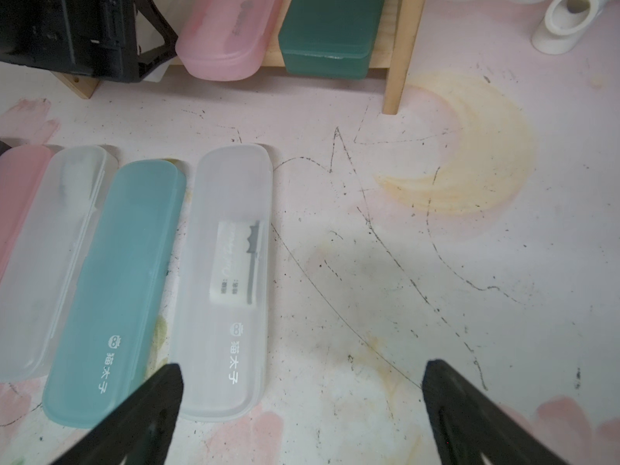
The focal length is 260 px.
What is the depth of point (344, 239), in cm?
23.0
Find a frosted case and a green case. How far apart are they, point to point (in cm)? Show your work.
Frosted case: at (21, 333), depth ≈ 22.9 cm
Green case: at (328, 30), depth ≈ 18.8 cm
Offset across the image ≈ 34.6 cm
Depth offset = 22.9 - 18.8 = 4.1 cm
Distance = √(offset across the image² + depth offset²) = √(34.6² + 4.1²) = 34.8 cm
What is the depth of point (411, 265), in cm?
21.3
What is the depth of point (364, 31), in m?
0.181
